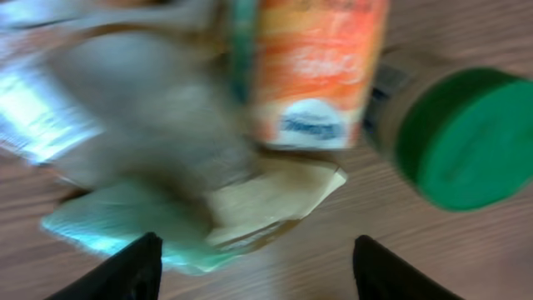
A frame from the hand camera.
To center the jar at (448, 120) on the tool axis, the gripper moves 7.5cm to the right and 3.6cm up.
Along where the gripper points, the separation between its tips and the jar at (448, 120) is 3.4cm.
